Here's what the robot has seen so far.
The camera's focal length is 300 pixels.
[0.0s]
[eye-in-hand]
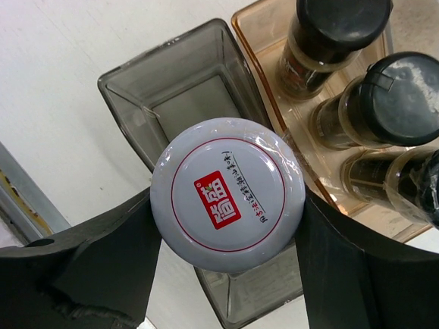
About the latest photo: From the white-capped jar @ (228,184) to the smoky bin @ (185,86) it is 13.4 cm.
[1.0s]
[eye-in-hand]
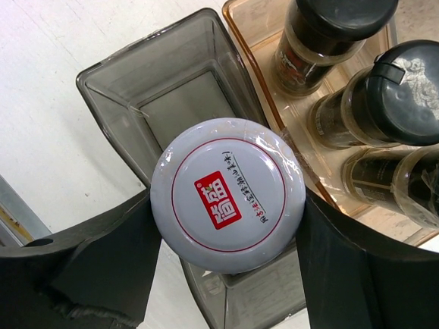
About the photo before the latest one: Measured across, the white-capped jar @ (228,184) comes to 6.1 cm.
